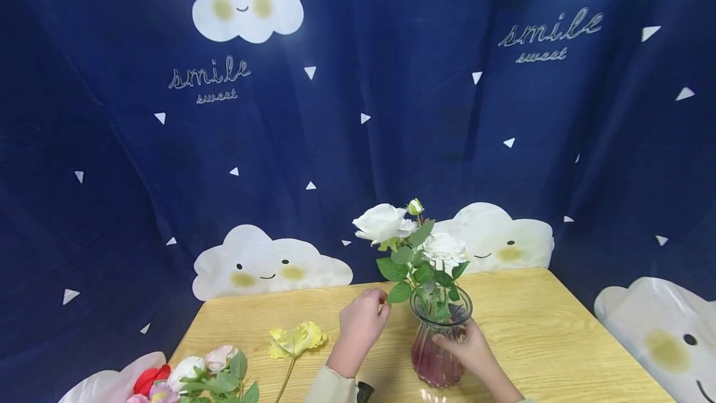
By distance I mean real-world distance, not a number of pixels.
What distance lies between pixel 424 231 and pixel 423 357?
0.270 metres

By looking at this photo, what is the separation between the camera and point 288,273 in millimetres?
754

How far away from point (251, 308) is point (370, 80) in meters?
0.708

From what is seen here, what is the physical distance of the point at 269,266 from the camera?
0.740 m

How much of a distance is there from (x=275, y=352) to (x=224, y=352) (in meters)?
0.109

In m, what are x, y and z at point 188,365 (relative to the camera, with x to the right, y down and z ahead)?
(-0.338, 0.372, 0.544)

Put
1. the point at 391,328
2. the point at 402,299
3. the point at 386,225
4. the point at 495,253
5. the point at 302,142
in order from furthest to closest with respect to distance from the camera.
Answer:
the point at 495,253 > the point at 391,328 > the point at 302,142 > the point at 402,299 > the point at 386,225

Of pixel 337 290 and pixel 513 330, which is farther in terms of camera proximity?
pixel 337 290

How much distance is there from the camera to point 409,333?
615 millimetres

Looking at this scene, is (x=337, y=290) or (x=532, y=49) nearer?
(x=532, y=49)

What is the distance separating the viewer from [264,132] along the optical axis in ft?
1.826

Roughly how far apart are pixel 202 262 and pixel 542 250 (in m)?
0.909

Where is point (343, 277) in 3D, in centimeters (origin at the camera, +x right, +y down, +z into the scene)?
(-3.2, 24.2, 76.8)

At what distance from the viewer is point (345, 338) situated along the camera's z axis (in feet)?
1.251

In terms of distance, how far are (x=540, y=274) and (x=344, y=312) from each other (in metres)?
0.599

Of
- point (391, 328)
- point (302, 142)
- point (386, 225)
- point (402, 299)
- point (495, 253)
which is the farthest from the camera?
point (495, 253)

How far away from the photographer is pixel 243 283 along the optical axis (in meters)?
0.772

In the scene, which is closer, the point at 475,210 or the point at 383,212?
the point at 383,212

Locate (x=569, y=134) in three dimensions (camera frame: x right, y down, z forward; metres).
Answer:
(0.437, -0.152, 0.545)

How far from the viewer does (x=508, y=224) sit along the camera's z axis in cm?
66.7

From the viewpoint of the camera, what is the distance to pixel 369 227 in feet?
1.314

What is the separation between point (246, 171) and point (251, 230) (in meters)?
0.181

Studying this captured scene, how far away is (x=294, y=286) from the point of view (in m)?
0.784
